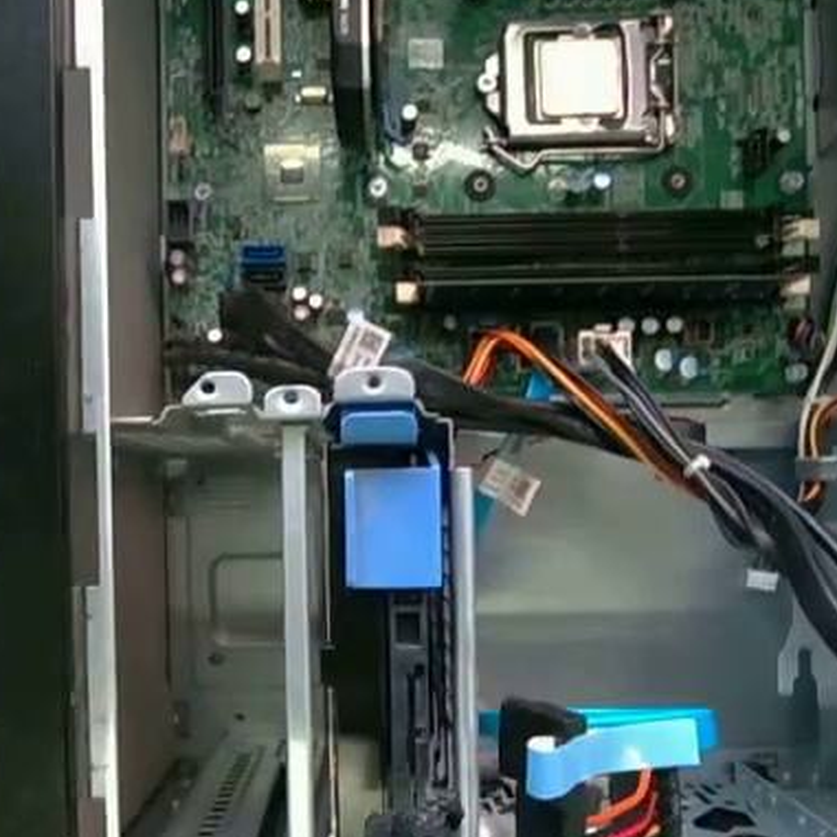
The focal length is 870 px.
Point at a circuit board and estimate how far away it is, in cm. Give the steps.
Position in the image: (264, 179)
Edges: (168, 182), (807, 182)
Size in pixels = 807 - 168 = 639 px
True size: about 24.4 cm
Distance = focal length * true size / size in pixels = 870 * 24.4 / 639 = 33.2 cm
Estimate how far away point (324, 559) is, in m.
0.201
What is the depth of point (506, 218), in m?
0.325
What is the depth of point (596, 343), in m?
0.308
